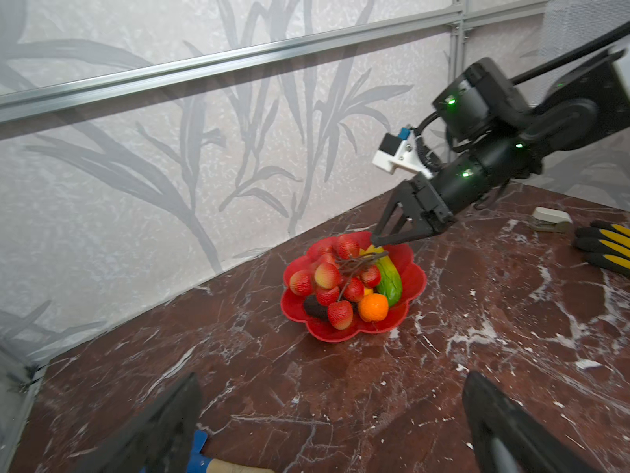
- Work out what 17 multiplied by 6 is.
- 17 multiplied by 6 is 102.
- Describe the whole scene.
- A red scalloped bowl full of fruit sits on a dark reddish-brown, marble-patterned surface, with a black robot arm reaching toward it from the upper right. Behind it is a pale wall with a grey leaf pattern and a metal rail. Black and yellow items lie at the right, and part of a blue and tan object shows at the bottom.
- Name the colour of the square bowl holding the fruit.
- It's red, but scalloped, not square.
- Calculate the distance from the small orange ball at (x=373, y=306) to the red scalloped fruit bowl at (x=295, y=302).
- approximately 14.1 cm
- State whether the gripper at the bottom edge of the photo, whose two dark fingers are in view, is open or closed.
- It's open.
- Quick one: depth of the red scalloped fruit bowl at (x=295, y=302)?
- approximately 47.4 cm
